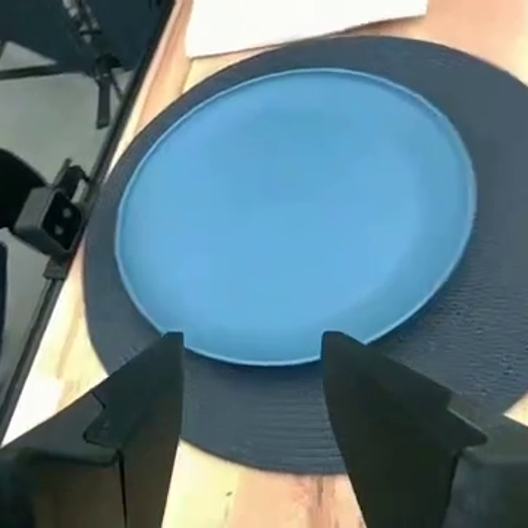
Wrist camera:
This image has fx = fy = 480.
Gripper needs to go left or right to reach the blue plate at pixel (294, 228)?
right
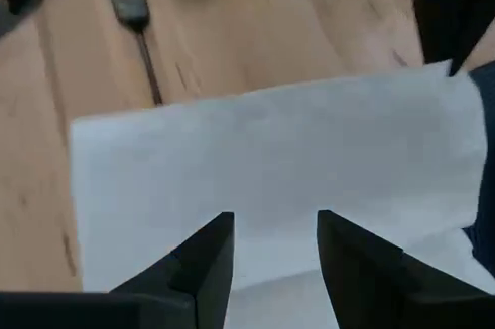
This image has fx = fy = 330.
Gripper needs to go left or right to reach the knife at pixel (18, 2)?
left
